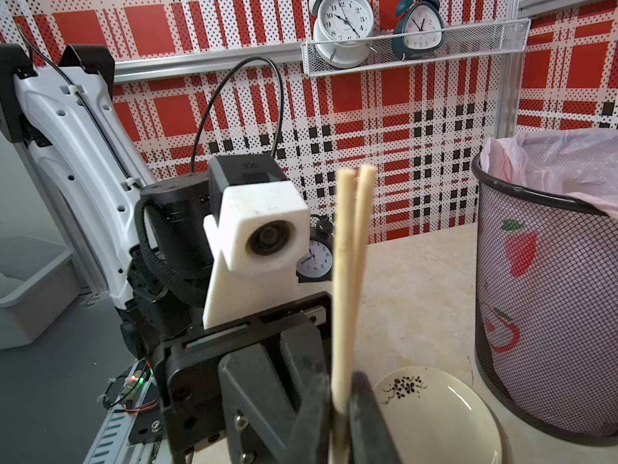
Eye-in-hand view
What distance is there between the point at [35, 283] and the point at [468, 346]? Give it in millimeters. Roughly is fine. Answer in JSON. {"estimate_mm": 770}
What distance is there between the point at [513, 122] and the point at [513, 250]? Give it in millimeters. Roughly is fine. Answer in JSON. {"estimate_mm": 593}
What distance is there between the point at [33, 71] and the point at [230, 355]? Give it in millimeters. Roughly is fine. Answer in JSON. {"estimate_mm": 317}
